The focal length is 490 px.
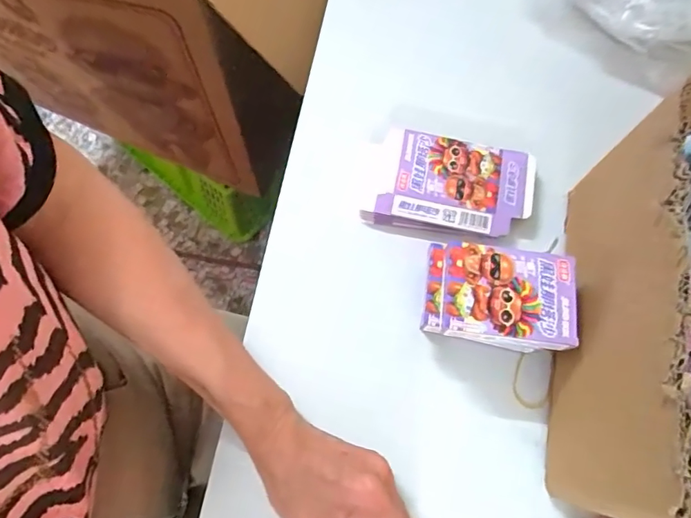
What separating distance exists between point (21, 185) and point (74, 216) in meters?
0.039

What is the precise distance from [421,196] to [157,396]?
28.8cm

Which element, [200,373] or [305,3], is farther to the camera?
[305,3]

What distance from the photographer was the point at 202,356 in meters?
0.323

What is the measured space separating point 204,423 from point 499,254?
12.18 inches

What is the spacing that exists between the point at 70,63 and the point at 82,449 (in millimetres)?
614

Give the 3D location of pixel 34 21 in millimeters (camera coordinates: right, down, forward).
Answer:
(-395, -301, 623)

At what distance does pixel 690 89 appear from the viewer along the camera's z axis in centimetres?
29.1

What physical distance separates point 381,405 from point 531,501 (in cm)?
13.0

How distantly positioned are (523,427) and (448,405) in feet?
0.191

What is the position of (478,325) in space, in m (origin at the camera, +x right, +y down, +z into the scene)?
(0.091, 0.046, 0.335)

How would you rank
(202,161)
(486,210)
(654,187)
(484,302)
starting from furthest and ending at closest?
(202,161)
(486,210)
(484,302)
(654,187)

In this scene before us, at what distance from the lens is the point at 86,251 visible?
29.7cm

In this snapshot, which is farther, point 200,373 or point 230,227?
point 230,227

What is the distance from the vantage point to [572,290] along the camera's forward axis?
1.121 feet

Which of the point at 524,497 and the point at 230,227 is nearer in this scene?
the point at 524,497

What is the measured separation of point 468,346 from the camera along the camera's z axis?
0.395 meters

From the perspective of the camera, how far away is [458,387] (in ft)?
1.284

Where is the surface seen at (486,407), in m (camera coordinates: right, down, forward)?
(0.110, 0.117, 0.385)

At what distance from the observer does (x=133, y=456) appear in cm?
38.1

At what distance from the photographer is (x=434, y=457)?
1.273 ft

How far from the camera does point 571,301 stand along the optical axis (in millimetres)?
340

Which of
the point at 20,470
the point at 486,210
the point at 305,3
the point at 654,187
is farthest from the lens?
the point at 305,3
